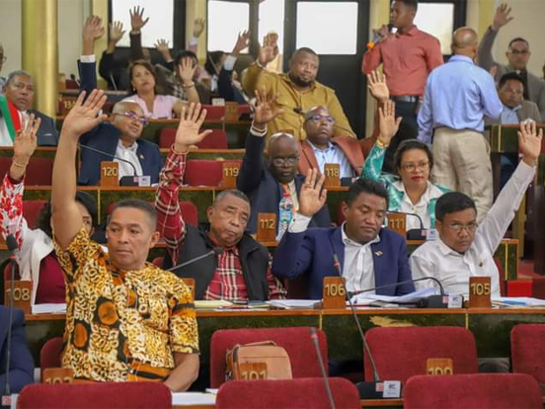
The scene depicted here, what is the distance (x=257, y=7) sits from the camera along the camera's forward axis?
18508mm

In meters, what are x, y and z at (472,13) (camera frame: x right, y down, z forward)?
(1.92, -1.83, 18.01)

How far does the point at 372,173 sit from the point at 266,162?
512mm

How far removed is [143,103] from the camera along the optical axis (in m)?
11.9

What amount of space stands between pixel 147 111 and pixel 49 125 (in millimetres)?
1085

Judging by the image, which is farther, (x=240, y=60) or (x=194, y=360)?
(x=240, y=60)

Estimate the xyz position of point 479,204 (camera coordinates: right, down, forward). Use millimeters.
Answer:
(1112, -3, 10094)

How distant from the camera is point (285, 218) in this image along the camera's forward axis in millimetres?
8641

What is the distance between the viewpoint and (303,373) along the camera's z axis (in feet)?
18.5

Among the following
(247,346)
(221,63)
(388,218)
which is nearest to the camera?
(247,346)

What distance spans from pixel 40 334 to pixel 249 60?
38.1 feet

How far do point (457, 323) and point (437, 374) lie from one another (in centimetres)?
123

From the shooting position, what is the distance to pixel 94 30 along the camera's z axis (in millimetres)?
10899

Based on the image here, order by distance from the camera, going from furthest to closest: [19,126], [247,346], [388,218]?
1. [19,126]
2. [388,218]
3. [247,346]

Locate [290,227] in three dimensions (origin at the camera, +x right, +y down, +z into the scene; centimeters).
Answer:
(7, 8, 673)

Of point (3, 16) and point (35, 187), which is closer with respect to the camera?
point (35, 187)

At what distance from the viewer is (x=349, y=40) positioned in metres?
18.4

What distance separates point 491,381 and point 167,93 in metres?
8.81

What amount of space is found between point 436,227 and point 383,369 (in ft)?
5.69

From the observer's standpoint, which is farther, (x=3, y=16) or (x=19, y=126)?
(x=3, y=16)

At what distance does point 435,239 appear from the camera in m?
7.75

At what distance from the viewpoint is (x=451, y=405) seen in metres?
4.74

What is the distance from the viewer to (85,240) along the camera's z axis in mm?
5360
